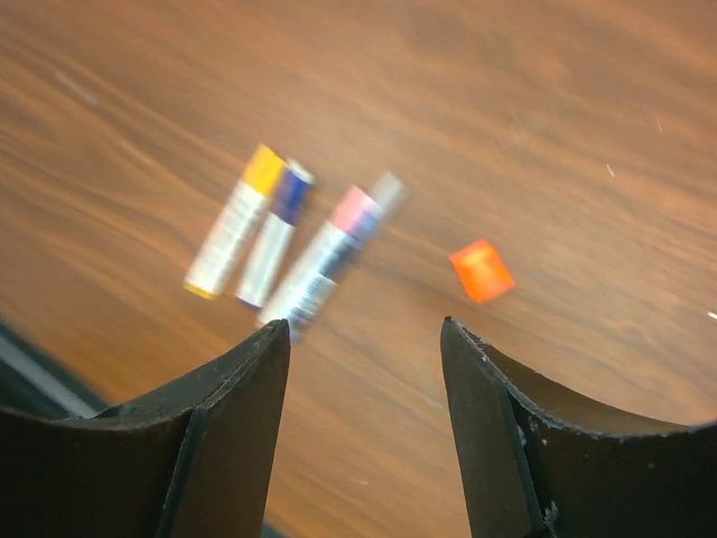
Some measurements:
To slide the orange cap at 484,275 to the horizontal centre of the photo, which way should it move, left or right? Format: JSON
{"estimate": "left"}
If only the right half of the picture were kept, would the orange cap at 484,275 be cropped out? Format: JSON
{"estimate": "no"}
